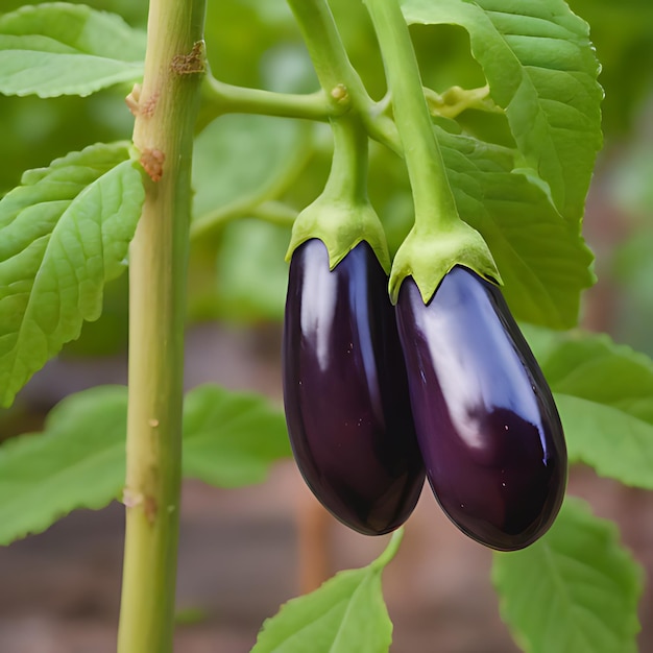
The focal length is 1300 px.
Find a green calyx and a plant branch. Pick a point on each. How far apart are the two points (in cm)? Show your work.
Green calyx: pixel (344, 201), depth ≈ 56.1 cm
Plant branch: pixel (267, 101), depth ≈ 60.6 cm
Offset across the image ≈ 6.2 cm
Depth offset = 60.6 − 56.1 = 4.5 cm
Distance = √(offset across the image² + depth offset²) = √(6.2² + 4.5²) = 7.7 cm
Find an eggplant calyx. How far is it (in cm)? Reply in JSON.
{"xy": [440, 258], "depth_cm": 52.9}
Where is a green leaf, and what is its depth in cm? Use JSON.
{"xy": [517, 232], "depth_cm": 62.5}
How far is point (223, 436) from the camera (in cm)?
90.6
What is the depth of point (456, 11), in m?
0.559
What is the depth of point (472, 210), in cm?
59.9
